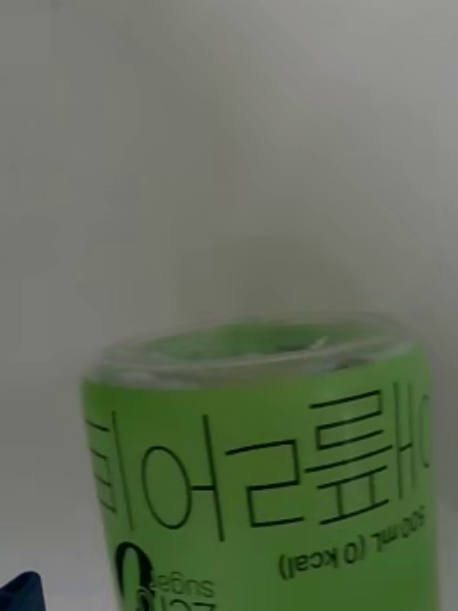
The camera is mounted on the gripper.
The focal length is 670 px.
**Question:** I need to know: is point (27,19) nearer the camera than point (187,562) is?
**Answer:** no

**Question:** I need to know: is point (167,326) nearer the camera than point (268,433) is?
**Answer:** no

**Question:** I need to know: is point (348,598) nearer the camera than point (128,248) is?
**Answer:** yes

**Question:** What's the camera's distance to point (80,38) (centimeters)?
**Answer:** about 16 cm

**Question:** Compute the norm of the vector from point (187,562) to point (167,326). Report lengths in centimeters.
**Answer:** about 7 cm

